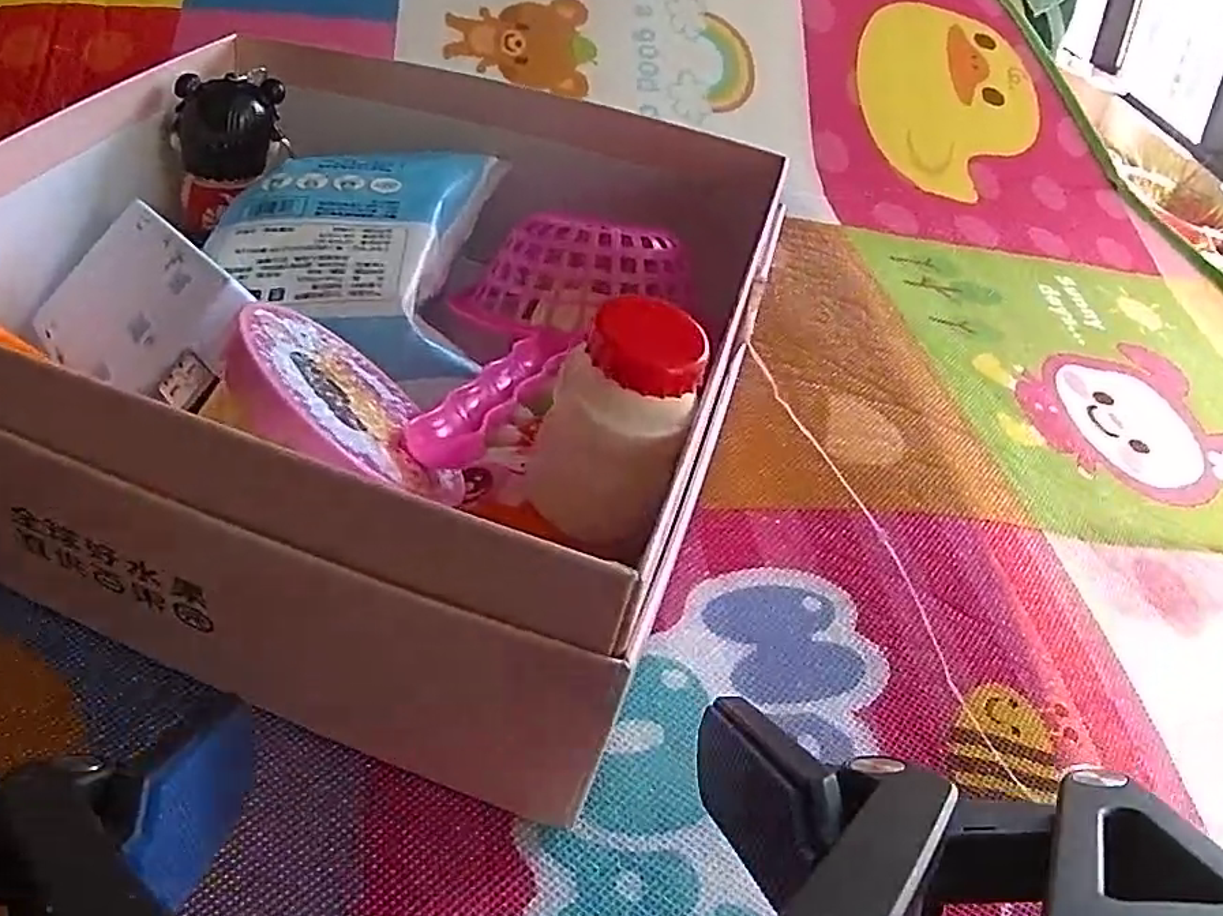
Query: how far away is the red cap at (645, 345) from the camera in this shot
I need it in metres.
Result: 0.173 m
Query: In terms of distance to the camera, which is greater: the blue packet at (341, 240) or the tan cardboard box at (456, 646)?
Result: The blue packet
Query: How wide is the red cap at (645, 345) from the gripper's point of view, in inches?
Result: 0.8 in
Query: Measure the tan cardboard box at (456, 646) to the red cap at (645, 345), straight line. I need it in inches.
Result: 2.4 in
